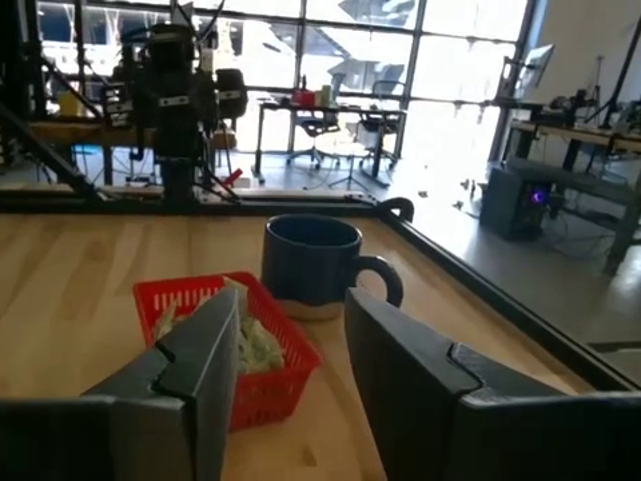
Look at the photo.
Input: How much approach distance remains between the fingertips and the red basket seen at (267, 394)?
Options: 257 millimeters | 147 millimeters
Output: 147 millimeters
Input: Where does the red basket seen at (267, 394) sit laterally compared with the fingertips (millimetres)?
Output: Left 6 millimeters
Input: The dark blue mug seen at (314, 262) sits on which side of the fingers, left or right?
Options: right | left
Output: right
Input: How much farther forward along the gripper's pointing direction is the dark blue mug seen at (314, 262) than the fingertips?
Options: 296 millimeters | 149 millimeters | 1157 millimeters | 585 millimeters
Output: 296 millimeters
